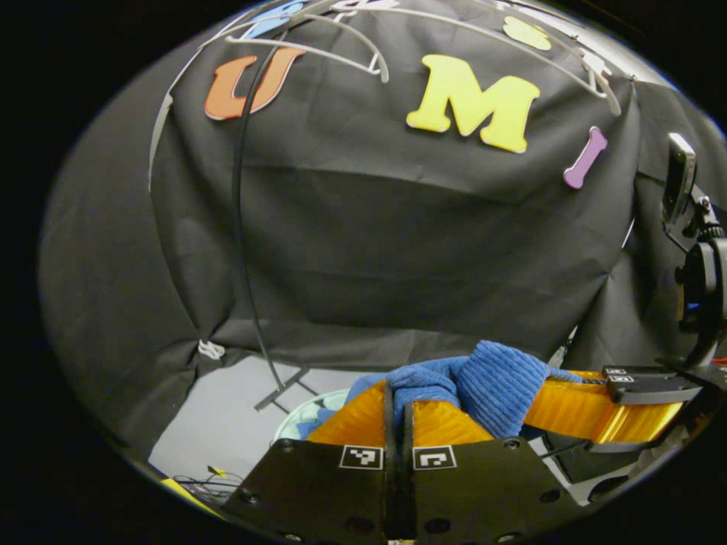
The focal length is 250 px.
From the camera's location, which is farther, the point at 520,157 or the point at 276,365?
the point at 276,365

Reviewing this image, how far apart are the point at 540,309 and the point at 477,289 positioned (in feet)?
0.99

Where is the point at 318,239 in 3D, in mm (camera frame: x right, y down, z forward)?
(-121, -98, 630)

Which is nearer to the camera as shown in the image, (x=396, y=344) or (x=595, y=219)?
(x=595, y=219)

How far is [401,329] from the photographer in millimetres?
846

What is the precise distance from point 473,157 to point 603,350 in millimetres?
893

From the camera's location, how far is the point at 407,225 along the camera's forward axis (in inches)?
23.64

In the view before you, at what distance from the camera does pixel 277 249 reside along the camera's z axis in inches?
25.56

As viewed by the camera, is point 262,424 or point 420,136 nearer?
point 420,136

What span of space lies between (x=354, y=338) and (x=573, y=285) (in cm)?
83.4

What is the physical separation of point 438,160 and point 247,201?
0.50m

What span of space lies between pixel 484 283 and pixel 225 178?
85.9 cm

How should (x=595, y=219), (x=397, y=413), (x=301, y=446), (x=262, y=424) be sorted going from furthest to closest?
1. (x=262, y=424)
2. (x=595, y=219)
3. (x=397, y=413)
4. (x=301, y=446)

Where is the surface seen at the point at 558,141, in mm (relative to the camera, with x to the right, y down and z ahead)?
(514, -430, 407)

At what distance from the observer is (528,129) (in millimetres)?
415

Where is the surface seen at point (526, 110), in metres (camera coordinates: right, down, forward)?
(0.388, -0.486, 0.374)

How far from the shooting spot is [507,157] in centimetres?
47.2

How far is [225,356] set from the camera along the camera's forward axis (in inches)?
32.60

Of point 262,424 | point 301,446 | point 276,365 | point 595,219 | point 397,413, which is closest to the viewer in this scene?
point 301,446

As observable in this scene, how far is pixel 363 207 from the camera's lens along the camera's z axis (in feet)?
1.89

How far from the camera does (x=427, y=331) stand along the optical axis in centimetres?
85.5

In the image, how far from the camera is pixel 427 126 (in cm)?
45.5

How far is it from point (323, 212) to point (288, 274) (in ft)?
0.79
